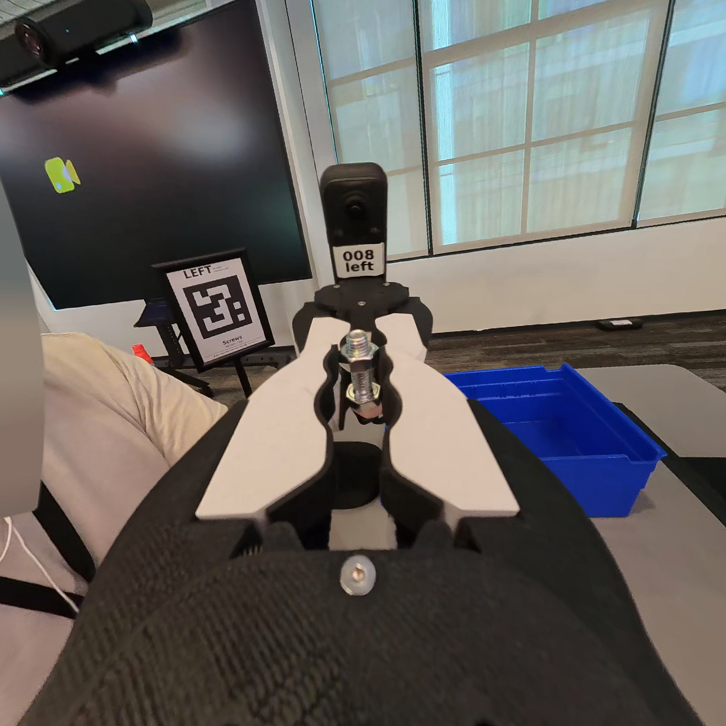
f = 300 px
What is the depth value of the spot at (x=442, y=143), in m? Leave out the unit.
2.38
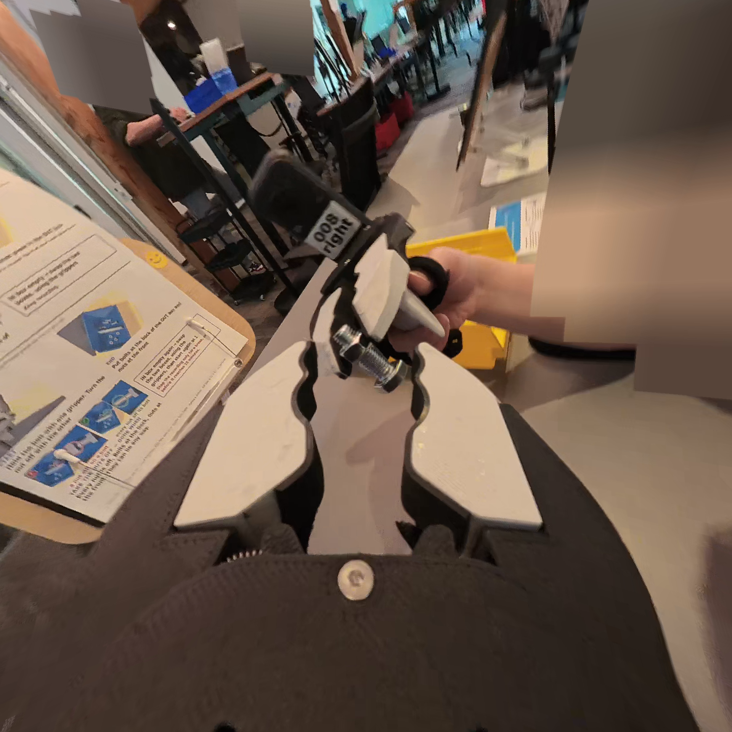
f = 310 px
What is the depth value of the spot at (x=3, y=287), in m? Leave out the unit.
0.33
